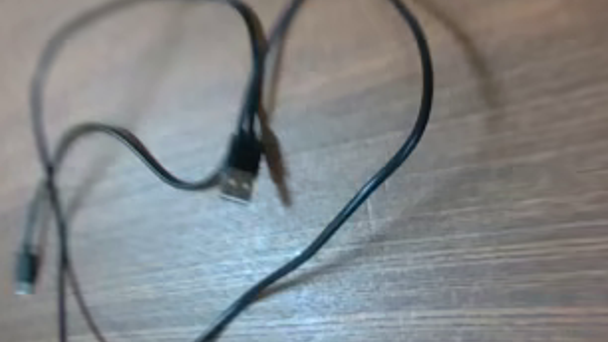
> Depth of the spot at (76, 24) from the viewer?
Its depth is about 36.0 centimeters.
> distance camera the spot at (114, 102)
33.0 centimeters or so.
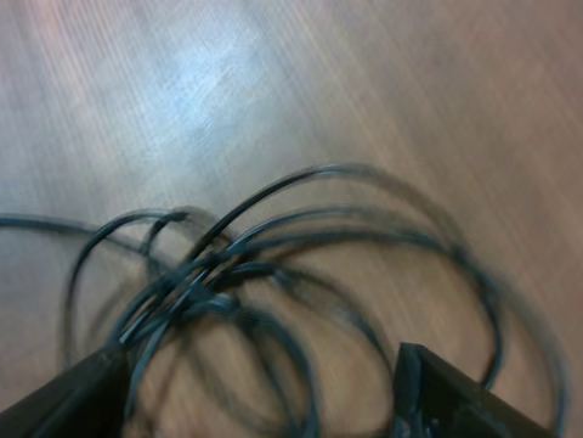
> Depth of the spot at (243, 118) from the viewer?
Its depth is about 18.6 centimeters.
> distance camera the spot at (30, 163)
16.5 centimeters or so.
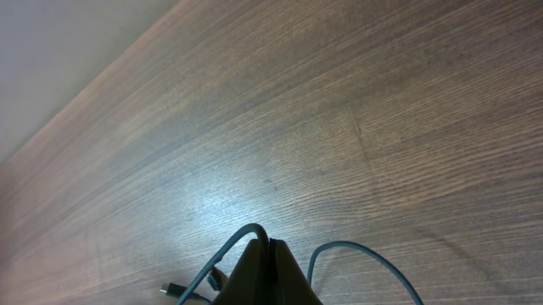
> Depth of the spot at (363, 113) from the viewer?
Its depth is about 25.4 centimeters.
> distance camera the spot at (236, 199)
31.4 centimeters or so.
